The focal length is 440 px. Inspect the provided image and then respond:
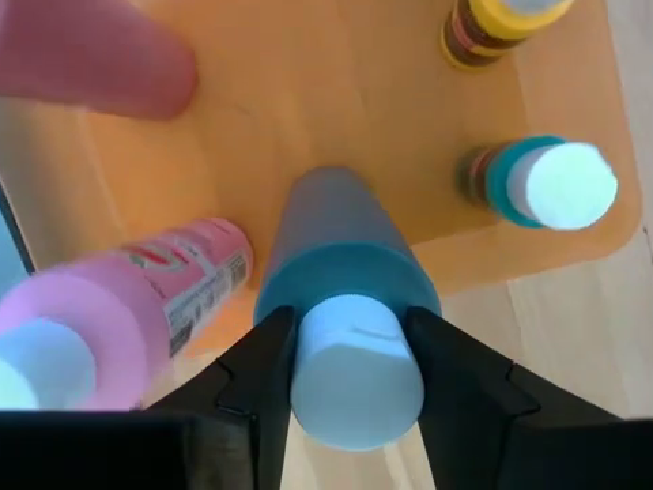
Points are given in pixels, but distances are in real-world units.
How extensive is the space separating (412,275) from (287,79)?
0.541 feet

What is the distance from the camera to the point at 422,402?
8.8 cm

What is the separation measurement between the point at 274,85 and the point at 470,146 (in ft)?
0.357

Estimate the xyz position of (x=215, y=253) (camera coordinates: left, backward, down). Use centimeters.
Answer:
(5.0, -19.8, 0.4)

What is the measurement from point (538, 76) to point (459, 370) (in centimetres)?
20.3

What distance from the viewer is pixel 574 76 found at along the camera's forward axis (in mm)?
224

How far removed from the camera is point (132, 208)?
25.4 cm

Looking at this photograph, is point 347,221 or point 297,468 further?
point 297,468

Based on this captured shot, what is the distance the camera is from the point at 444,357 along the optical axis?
8.0 centimetres

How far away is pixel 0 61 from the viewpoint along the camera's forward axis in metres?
0.115

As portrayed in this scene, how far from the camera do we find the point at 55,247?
0.261m

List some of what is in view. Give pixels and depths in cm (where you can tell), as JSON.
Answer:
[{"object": "blue bottle", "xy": [336, 259], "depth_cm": 10.5}, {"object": "pink bottle", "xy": [120, 316], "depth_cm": 12.1}, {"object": "orange tray", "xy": [508, 252], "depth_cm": 24.4}, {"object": "yellow bottle", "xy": [501, 17]}]

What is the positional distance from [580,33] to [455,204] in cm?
10.1

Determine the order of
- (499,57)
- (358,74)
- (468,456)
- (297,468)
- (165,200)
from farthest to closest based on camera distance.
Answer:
1. (297,468)
2. (165,200)
3. (358,74)
4. (499,57)
5. (468,456)

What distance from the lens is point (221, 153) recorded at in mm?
245

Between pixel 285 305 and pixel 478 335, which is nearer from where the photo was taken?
pixel 285 305

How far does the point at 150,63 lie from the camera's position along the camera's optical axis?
187mm

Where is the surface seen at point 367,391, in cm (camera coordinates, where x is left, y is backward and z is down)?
(-0.8, -8.4, 2.8)
